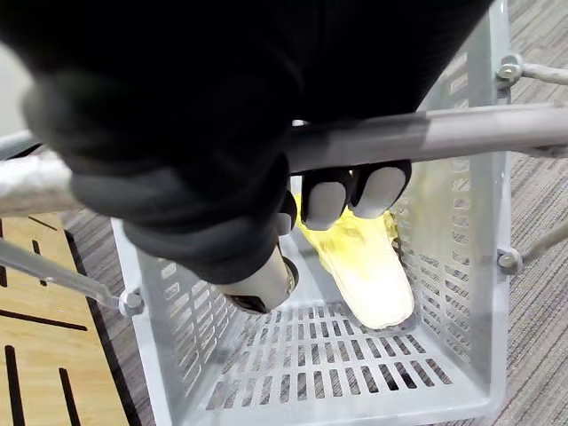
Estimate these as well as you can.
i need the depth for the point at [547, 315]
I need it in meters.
Around 0.45 meters
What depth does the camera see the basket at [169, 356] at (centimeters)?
Around 20 centimeters
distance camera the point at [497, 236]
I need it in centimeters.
Around 18 centimeters
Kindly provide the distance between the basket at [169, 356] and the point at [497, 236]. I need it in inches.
Around 10 inches
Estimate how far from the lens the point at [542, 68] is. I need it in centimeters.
Around 13 centimeters
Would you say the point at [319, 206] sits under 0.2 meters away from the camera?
Yes
